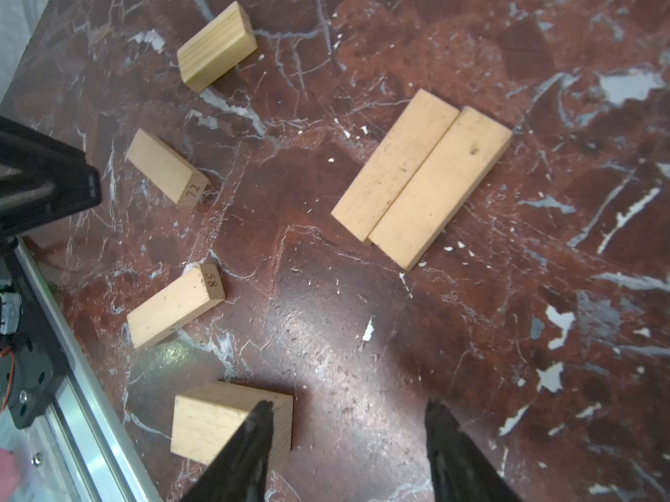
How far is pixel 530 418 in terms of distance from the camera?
0.120 metres

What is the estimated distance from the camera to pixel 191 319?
7.84 inches

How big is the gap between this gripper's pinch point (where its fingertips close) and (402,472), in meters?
0.075

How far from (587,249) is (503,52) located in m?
0.100

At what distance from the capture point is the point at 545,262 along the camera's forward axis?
12.5 cm

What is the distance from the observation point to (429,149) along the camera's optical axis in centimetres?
13.7

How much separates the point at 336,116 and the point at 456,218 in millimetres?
94

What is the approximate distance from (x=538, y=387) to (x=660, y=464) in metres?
0.044

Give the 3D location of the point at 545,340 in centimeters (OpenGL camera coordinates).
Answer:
(9.3, -3.7, -12.2)

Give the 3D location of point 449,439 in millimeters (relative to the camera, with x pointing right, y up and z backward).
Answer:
(30, -46, -73)

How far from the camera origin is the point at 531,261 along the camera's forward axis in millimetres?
127

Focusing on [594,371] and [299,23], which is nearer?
[594,371]

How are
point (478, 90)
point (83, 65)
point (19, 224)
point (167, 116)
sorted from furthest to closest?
point (83, 65)
point (167, 116)
point (478, 90)
point (19, 224)

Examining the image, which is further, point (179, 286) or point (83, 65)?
point (83, 65)

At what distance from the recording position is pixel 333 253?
167mm

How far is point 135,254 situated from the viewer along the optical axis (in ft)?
0.778

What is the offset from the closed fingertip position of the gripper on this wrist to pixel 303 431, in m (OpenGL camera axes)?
(-0.020, -0.045, -0.068)

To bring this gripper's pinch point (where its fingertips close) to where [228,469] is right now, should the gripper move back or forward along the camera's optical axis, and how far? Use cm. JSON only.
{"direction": "back", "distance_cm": 2.8}

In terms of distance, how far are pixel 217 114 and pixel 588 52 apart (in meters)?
0.225

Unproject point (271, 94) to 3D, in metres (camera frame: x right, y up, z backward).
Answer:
(-0.043, 0.102, -0.199)

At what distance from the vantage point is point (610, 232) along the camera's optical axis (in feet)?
0.383

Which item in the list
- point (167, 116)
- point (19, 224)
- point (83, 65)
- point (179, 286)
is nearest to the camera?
point (19, 224)

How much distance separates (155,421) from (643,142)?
318 millimetres

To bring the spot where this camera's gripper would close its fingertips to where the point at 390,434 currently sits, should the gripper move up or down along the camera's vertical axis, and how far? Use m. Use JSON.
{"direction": "down", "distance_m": 0.036}

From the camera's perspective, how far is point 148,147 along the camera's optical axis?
0.222 metres

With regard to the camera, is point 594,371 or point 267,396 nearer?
point 594,371

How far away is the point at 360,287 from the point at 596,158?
0.123 m
